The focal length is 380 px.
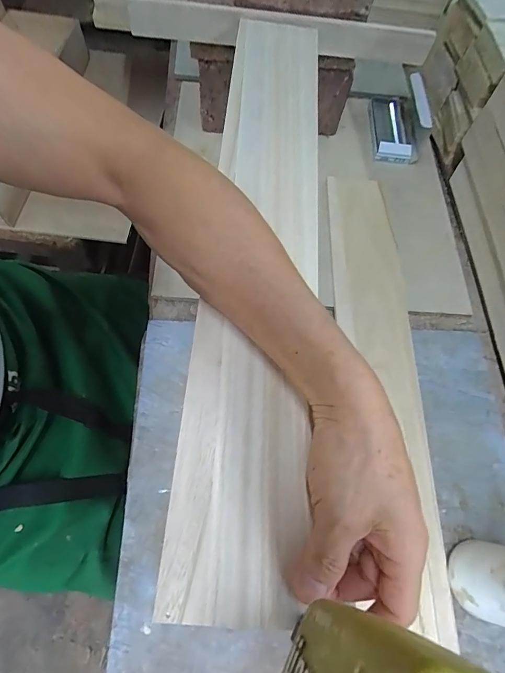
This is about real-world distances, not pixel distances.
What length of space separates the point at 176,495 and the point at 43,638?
2.983 feet

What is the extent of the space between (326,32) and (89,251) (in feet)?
1.884

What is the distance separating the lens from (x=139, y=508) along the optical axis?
359 millimetres

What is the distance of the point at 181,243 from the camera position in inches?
9.57

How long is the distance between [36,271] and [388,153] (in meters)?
0.521

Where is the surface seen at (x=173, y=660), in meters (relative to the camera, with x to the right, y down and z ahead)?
(-0.065, 0.268, 0.316)

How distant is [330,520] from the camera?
0.191m

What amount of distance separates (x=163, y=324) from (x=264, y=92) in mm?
263

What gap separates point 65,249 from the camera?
2.572 feet

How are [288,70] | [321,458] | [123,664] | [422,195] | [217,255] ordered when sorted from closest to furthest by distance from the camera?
[321,458] → [217,255] → [123,664] → [288,70] → [422,195]

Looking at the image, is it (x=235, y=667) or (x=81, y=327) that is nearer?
(x=235, y=667)

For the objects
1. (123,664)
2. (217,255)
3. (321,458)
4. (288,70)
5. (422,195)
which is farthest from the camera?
(422,195)

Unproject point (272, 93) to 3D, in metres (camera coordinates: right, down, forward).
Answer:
(0.020, -0.244, 0.384)

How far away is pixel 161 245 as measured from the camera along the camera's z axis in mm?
258

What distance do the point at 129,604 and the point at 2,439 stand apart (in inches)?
8.15

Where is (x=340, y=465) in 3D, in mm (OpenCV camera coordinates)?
(44, 65, 194)

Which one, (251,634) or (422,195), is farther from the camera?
(422,195)

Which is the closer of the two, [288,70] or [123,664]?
[123,664]

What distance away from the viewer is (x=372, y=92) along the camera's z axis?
0.635m

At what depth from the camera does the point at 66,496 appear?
1.377 ft

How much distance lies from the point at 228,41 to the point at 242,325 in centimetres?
38.6

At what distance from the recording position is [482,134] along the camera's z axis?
49.9 cm

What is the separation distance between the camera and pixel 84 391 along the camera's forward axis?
45.4cm
